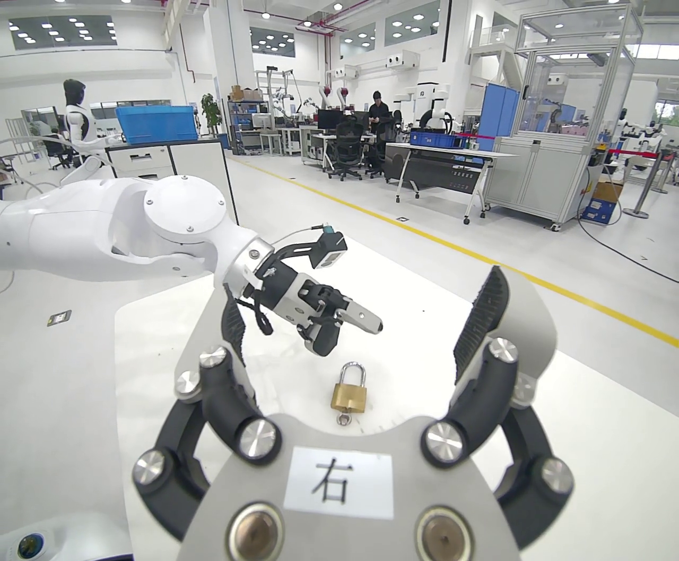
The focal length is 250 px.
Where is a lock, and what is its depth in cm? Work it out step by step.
Location: (350, 398)
Edges: (335, 385), (366, 389)
Apparent size = √((366 − 335)² + (389 − 385)²) = 31 px
Actual size ≈ 4.4 cm
Depth = focal length × actual size / apparent size = 250 × 4.4 / 31 = 35.5 cm
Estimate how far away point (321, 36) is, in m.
6.052
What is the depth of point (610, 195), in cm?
271.3
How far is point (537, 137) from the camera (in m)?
2.564
